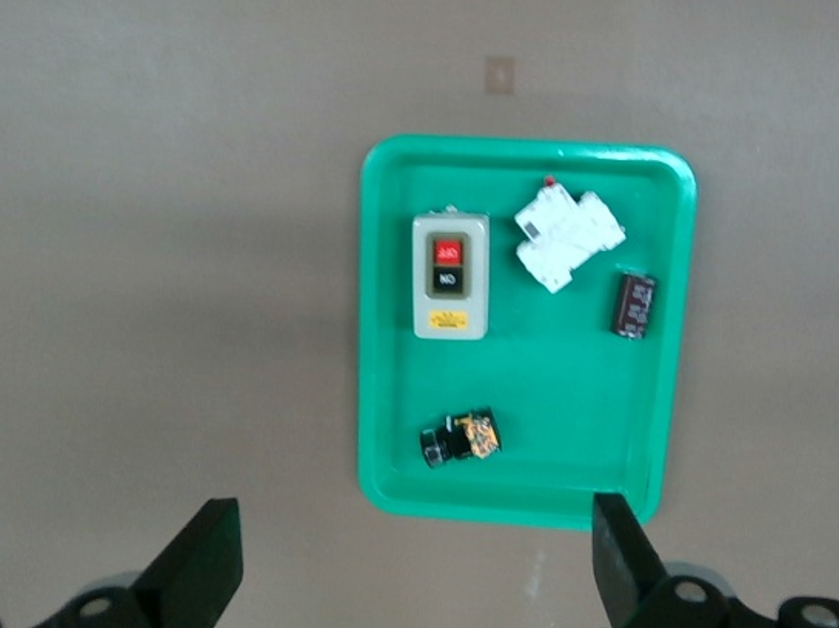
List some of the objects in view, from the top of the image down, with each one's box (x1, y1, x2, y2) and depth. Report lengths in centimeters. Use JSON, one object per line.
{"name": "green plastic tray", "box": [357, 135, 697, 529], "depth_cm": 51.8}
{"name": "white circuit breaker", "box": [514, 177, 625, 294], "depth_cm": 45.7}
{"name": "white circuit breaker", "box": [413, 208, 490, 340], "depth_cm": 45.0}

